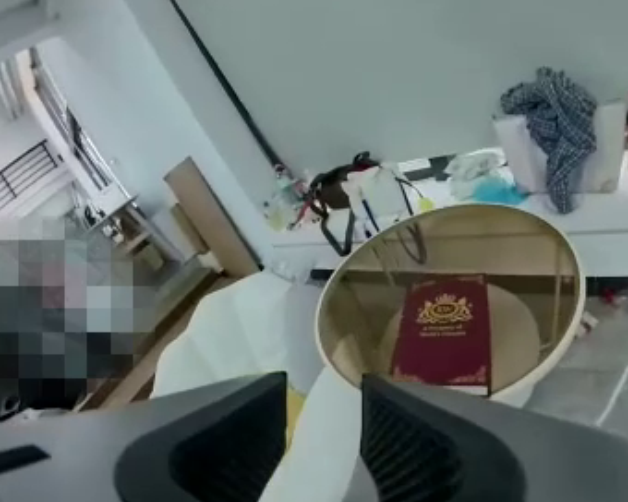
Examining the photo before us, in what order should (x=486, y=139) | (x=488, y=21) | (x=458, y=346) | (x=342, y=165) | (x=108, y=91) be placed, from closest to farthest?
(x=458, y=346), (x=488, y=21), (x=486, y=139), (x=342, y=165), (x=108, y=91)

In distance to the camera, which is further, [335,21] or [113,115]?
[113,115]

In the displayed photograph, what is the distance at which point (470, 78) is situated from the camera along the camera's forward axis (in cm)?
70.4

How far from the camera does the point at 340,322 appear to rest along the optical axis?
0.739 metres

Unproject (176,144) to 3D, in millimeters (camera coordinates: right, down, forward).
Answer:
(-882, -669, 1621)

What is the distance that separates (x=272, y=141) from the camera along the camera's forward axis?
146.7 centimetres

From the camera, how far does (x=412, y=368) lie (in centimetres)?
41.3

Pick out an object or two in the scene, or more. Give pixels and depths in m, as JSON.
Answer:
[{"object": "book", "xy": [444, 329], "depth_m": 0.431}]

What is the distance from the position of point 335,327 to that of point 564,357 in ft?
2.366

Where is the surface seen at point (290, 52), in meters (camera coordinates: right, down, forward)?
(-0.104, -0.827, 1.013)

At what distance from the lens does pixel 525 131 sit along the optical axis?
60.7 centimetres

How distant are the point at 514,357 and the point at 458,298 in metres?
0.350

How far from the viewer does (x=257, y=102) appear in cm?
132.4

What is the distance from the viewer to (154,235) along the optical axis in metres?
2.321

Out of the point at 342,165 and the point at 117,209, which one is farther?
the point at 117,209

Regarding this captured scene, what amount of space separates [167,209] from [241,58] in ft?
5.548

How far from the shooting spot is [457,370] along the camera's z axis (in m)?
0.367

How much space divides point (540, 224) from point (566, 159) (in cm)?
17.8
